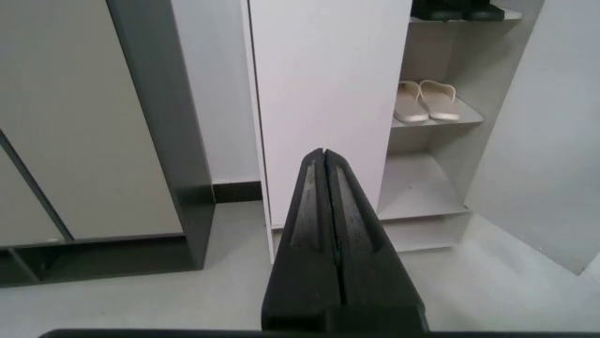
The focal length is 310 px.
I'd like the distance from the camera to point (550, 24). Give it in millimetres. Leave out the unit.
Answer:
471
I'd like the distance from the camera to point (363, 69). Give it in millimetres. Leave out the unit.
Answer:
488
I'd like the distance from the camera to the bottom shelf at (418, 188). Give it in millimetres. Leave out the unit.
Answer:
760
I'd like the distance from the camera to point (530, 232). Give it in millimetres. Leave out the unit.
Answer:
595
